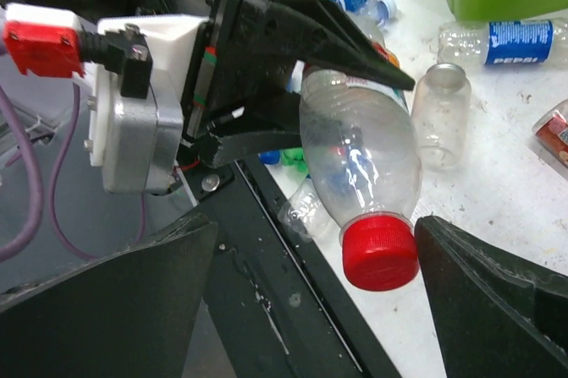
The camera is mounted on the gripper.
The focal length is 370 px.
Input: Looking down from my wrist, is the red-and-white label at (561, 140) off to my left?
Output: no
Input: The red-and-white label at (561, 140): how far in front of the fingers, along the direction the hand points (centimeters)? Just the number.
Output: 21.3
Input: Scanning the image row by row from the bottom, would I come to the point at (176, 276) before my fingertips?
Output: yes
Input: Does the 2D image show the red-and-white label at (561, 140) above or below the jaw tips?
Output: above
